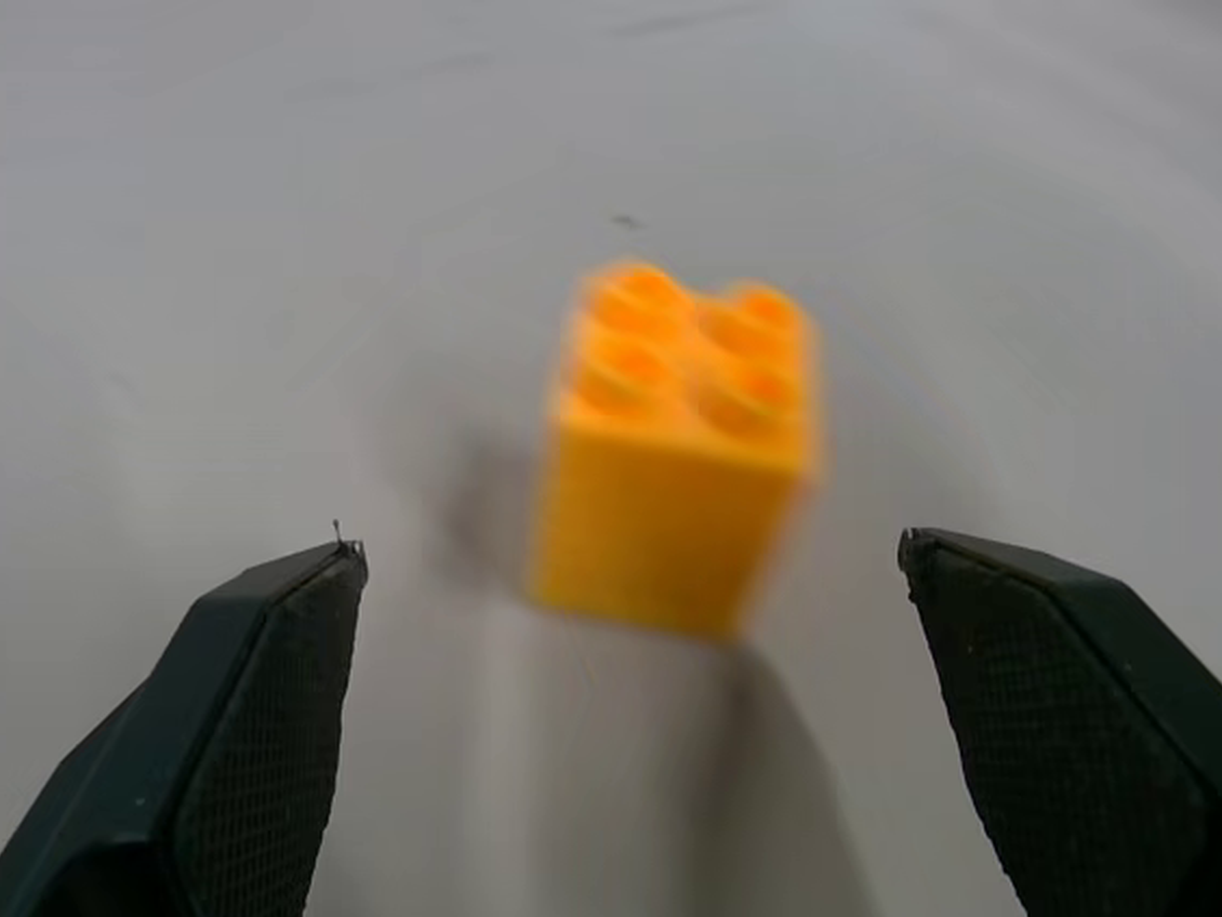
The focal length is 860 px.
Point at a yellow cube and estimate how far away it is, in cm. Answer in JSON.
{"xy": [682, 416], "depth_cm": 11.0}
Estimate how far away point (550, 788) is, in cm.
11.2
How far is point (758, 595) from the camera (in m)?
0.14
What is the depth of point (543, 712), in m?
0.12
